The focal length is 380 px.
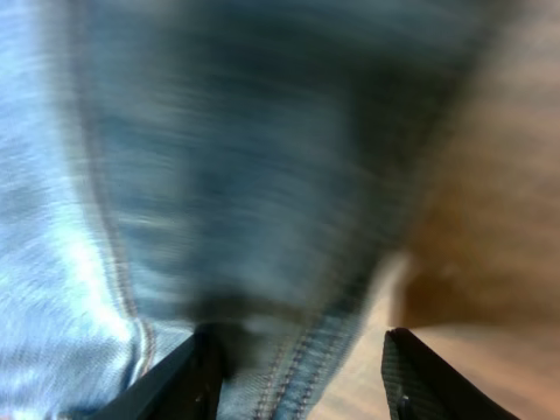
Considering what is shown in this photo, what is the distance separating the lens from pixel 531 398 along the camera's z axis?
0.317 ft

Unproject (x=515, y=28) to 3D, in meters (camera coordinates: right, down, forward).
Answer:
(0.047, -0.036, 0.072)

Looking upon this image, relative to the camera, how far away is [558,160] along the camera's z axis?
7.7 centimetres

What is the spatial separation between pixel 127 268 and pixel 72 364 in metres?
0.056

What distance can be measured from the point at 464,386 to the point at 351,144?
0.182 ft

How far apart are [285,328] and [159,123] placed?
69 mm

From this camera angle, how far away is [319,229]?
0.100 m

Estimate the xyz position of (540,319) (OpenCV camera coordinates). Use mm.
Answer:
(64, 27, 89)

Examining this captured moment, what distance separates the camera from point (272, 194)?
100 millimetres

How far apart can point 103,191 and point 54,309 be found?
0.057m

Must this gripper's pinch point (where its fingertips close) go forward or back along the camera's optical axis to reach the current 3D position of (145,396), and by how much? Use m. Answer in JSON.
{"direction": "back", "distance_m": 0.033}

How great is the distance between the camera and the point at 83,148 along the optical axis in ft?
0.374

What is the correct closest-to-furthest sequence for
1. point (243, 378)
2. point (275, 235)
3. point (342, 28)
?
point (342, 28) → point (275, 235) → point (243, 378)

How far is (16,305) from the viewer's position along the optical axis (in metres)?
0.148

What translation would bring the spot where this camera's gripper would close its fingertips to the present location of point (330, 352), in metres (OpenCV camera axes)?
(0.010, 0.008, 0.017)

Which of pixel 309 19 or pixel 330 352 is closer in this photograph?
pixel 309 19

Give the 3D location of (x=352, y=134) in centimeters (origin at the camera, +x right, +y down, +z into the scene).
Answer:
(1.7, -1.8, 8.9)

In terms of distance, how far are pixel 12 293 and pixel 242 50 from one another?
12.7 cm

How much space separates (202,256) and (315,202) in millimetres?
39

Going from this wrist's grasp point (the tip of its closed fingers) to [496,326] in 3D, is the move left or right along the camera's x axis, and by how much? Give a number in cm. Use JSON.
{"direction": "right", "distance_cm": 5.0}

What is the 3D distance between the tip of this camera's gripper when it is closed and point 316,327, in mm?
16

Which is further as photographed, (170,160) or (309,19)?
(170,160)

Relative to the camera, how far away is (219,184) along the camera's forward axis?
0.104m

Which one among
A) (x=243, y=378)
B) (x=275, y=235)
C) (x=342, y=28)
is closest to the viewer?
(x=342, y=28)

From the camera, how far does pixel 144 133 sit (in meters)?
0.106

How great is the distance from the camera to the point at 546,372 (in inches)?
3.66

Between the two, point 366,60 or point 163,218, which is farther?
point 163,218
